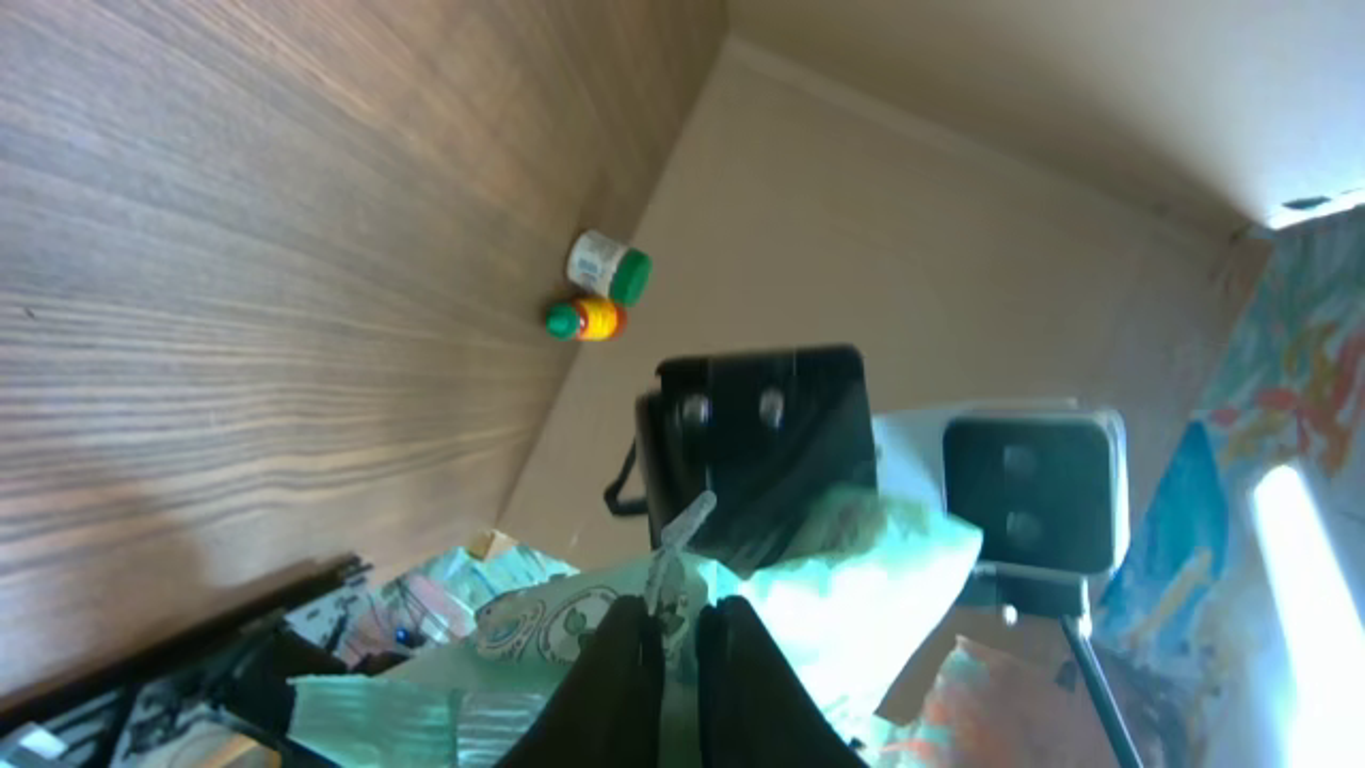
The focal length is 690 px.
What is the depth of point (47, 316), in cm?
27.7
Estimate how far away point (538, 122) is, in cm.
57.8
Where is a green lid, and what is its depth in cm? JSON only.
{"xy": [632, 269], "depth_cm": 79.1}
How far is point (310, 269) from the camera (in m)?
0.405
